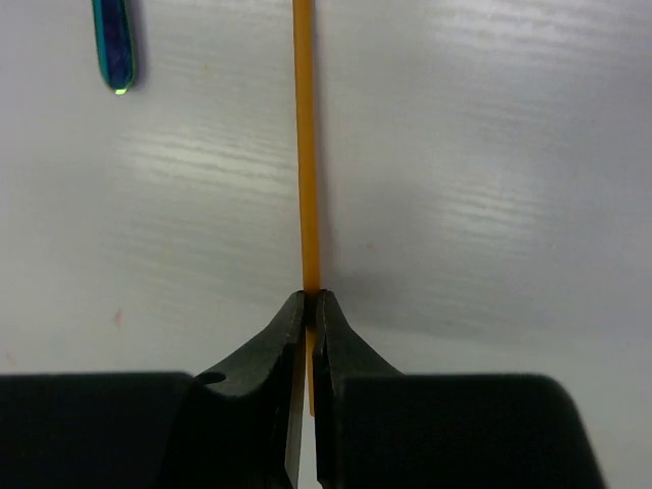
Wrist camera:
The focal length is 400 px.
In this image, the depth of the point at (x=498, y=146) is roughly 127 millimetres.
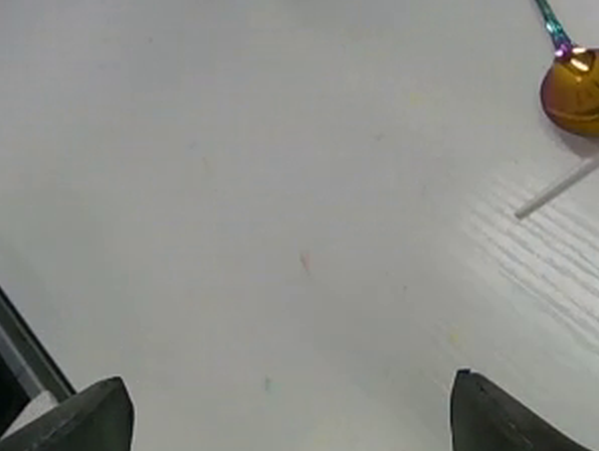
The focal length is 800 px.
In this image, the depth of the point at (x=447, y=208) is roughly 327 millimetres.
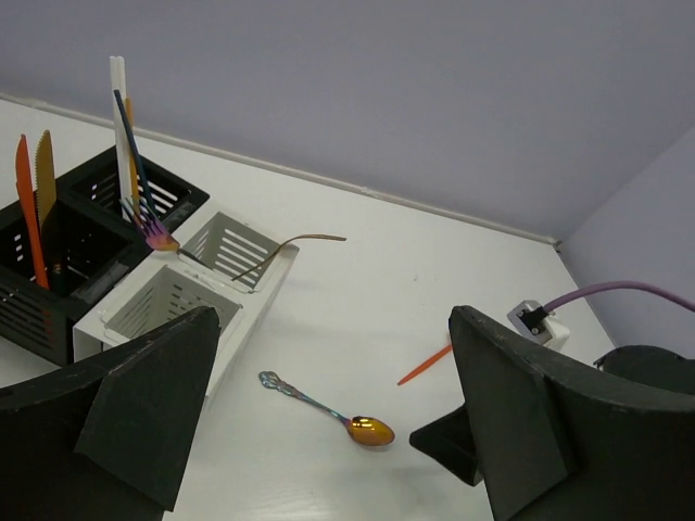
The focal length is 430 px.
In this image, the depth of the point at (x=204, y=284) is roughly 359 millimetres.
